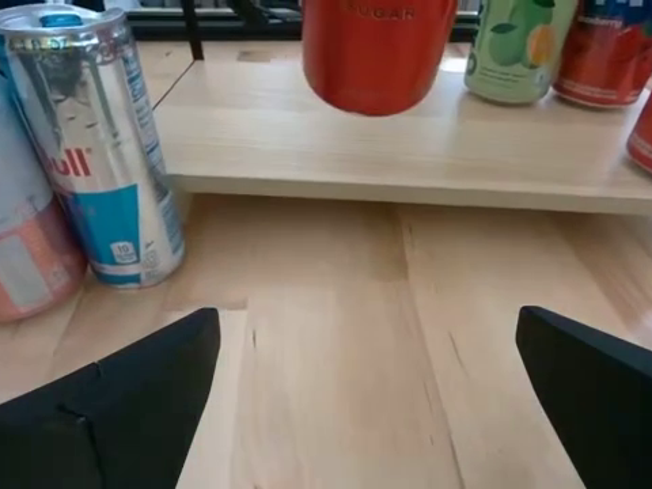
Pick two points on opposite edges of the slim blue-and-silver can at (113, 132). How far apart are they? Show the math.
Real size ≈ 5.2 cm
Opposite edges: (42, 161), (153, 117)
Apparent size = sqrt((153 - 42)^2 + (161 - 117)^2) = 119 px
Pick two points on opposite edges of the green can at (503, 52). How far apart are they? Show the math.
Real size ≈ 5.9 cm
Opposite edges: (469, 52), (554, 52)
Apparent size = 554 - 469 = 85 px
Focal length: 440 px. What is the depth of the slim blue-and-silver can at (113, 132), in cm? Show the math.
Depth = focal length * real size / apparent size = 440 * 5.2 / 119 = 19.2 cm
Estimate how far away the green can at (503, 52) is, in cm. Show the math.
Depth = focal length * real size / apparent size = 440 * 5.9 / 85 = 30.5 cm
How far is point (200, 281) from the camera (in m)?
0.25
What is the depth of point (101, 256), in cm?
22.8
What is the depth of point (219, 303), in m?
0.24
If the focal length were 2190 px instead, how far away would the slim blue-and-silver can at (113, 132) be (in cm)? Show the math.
Depth = focal length * real size / apparent size = 2190 * 5.2 / 119 = 95.7 cm
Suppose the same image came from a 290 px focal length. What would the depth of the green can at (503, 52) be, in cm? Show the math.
Depth = focal length * real size / apparent size = 290 * 5.9 / 85 = 20.1 cm
